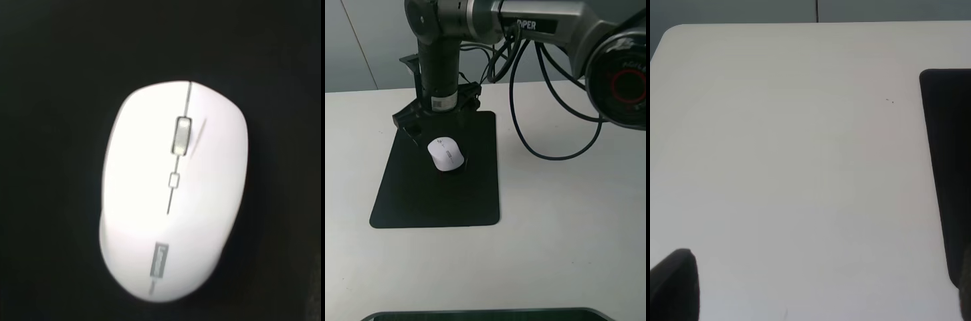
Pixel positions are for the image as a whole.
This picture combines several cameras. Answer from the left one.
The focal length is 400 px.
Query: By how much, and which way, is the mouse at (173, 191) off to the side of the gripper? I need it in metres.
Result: right: 0.010
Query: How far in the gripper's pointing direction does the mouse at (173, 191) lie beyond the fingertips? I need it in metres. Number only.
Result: 0.040
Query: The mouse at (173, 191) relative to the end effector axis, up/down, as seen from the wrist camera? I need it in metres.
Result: up: 0.005
